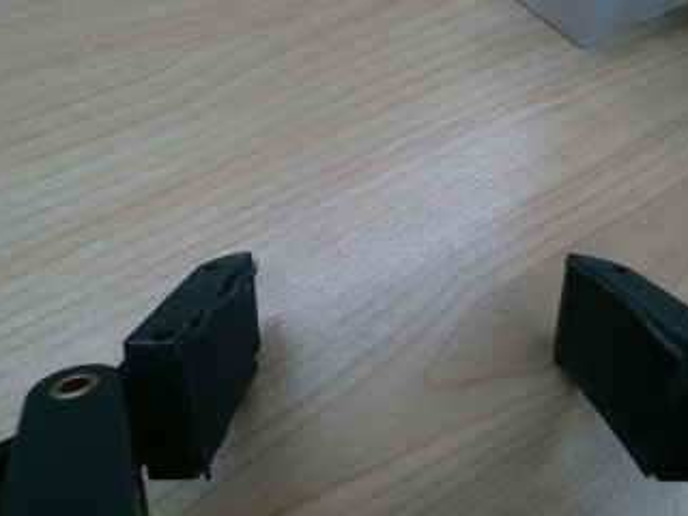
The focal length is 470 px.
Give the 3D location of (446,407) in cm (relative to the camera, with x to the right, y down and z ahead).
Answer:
(2.1, 3.1, 9.7)

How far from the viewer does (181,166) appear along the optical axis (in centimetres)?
13.2

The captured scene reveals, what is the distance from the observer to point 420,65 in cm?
15.1

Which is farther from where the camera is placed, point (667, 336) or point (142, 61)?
point (142, 61)

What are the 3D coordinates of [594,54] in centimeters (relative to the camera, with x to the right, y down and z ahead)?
(8.4, -6.8, 15.1)

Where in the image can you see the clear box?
(605, 18)

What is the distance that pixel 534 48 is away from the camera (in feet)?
0.504

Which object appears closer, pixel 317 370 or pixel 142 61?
pixel 317 370

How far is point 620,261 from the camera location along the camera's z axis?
0.113m

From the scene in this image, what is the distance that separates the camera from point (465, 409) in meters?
0.096

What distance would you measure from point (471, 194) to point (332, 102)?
5.2cm

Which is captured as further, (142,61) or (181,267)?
(142,61)

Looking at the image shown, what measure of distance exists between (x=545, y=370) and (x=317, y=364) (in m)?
0.050

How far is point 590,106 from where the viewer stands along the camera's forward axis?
5.49 inches

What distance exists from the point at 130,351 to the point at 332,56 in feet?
0.400

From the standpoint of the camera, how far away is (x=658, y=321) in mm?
63

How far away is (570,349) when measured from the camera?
0.085m

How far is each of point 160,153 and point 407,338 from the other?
3.43 inches
